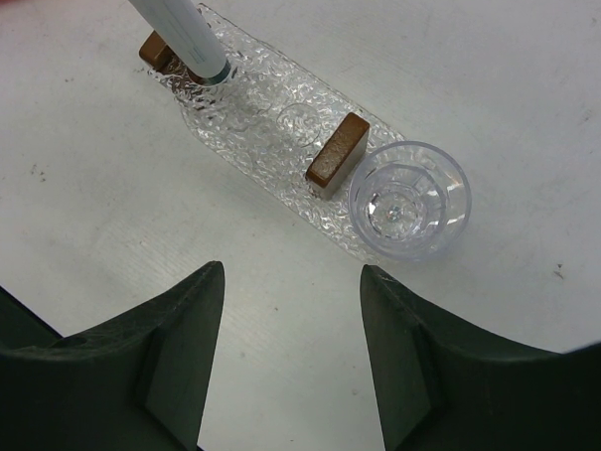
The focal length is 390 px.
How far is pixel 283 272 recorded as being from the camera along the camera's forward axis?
1.202ft

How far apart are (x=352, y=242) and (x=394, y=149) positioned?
11.3 cm

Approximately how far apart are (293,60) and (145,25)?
16.4cm

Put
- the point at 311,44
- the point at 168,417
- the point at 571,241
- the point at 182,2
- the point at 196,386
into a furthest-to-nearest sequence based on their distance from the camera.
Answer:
the point at 311,44 → the point at 571,241 → the point at 182,2 → the point at 196,386 → the point at 168,417

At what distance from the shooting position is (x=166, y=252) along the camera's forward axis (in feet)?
1.248

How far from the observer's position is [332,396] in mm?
352

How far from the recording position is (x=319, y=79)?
1.239ft

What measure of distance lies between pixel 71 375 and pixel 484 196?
1.192ft

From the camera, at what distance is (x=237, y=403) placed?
1.182 ft

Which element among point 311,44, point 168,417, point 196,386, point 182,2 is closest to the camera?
point 168,417

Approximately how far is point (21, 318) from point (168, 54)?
11.93 inches

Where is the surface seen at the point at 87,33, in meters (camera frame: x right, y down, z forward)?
(-0.228, -0.206, 0.412)

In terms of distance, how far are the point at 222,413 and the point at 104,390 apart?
0.339 m

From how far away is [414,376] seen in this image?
0.082m

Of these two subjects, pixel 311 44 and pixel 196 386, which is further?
pixel 311 44

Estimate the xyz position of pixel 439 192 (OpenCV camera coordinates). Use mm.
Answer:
(97, -23, 274)

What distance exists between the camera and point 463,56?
0.366 meters

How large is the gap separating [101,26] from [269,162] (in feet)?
0.789

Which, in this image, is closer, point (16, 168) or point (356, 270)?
point (356, 270)

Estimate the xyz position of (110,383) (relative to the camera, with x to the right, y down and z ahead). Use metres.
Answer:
(-0.030, 0.025, 0.061)

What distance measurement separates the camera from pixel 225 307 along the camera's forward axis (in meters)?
0.369

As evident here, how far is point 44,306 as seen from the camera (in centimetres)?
39.0
